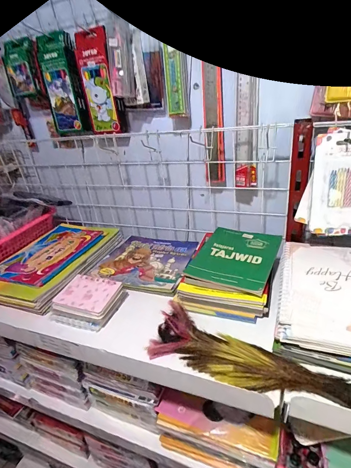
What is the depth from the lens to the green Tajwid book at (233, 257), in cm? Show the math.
Edge pixels: (195, 253), (272, 269)
True span across the line of sight ≈ 14.7 cm
Span in pixels = √((272 − 195)² + (269 − 253)²) = 79 px
Focal length ≈ 280 px
Distance = focal length × true span ÷ span in pixels = 280 × 14.7 ÷ 79 = 52.1 cm
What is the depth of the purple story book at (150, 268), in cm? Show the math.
Edge pixels: (92, 269), (181, 277)
True span across the line of sight ≈ 20.6 cm
Span in pixels = √((181 − 92)² + (277 − 269)²) = 89 px
Distance = focal length × true span ÷ span in pixels = 280 × 20.6 ÷ 89 = 64.8 cm
